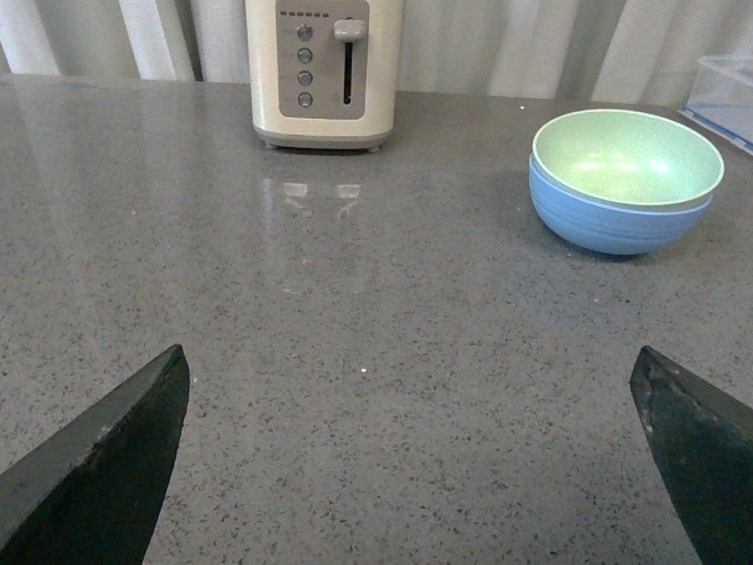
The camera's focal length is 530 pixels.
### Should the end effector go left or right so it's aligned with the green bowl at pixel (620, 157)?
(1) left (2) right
2

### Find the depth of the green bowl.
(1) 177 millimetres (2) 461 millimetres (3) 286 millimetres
2

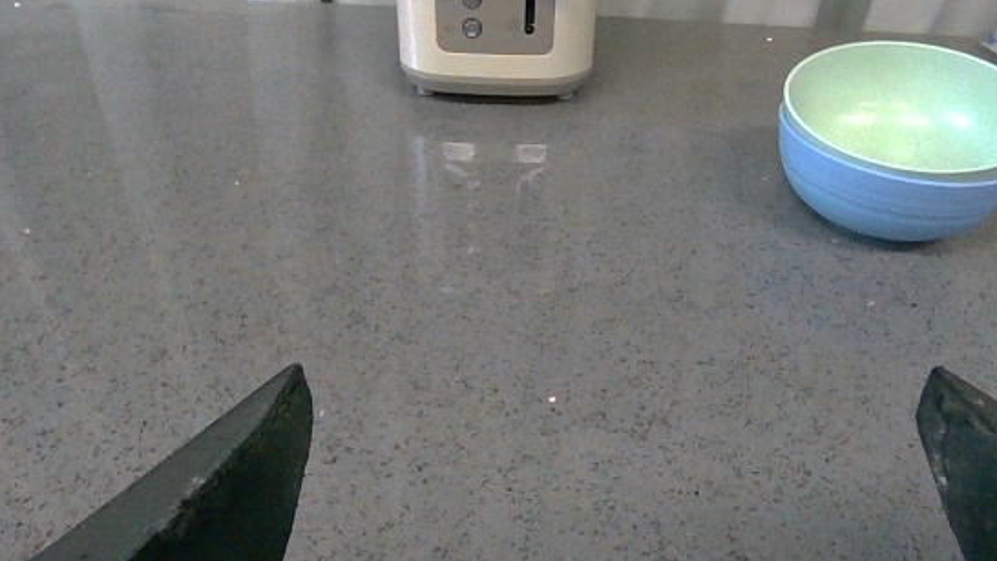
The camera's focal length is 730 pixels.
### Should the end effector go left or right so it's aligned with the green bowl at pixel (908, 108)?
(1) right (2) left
1

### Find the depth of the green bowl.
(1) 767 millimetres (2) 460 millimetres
2

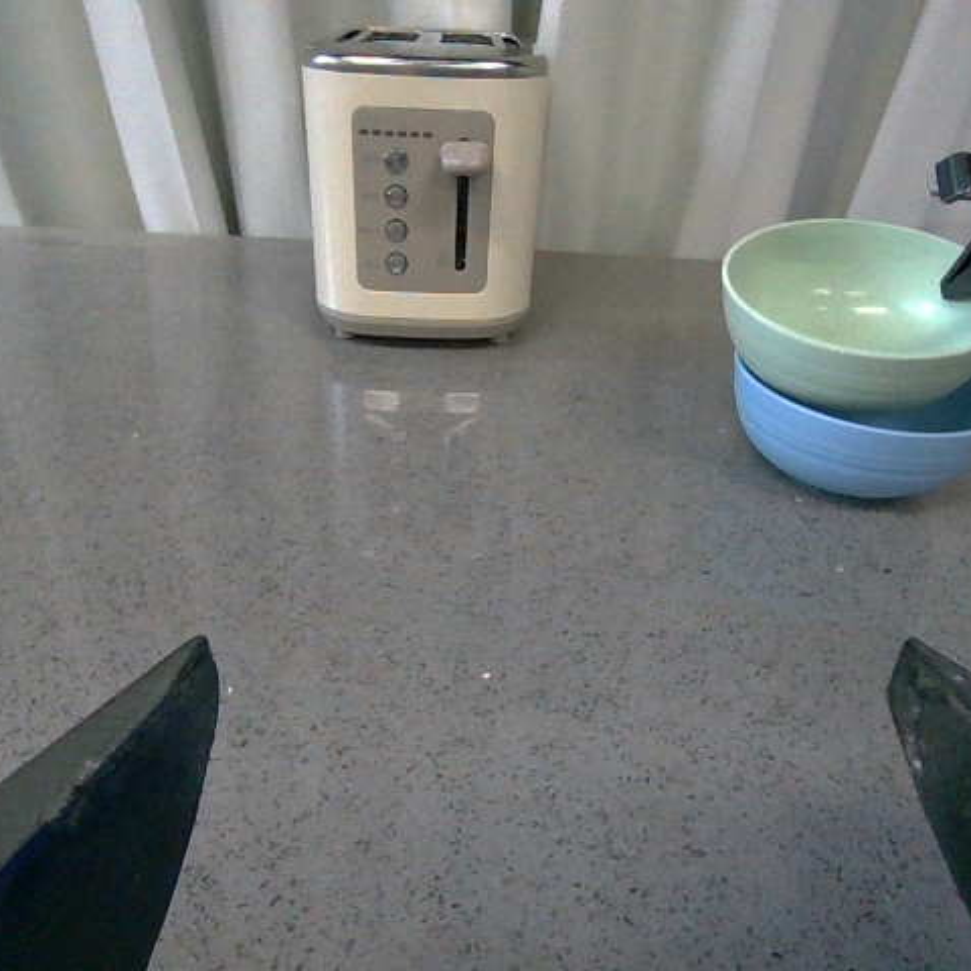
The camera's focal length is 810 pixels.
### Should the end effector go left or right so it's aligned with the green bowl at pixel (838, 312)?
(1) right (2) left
1

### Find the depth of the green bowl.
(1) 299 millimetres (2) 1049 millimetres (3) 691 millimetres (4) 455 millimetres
4

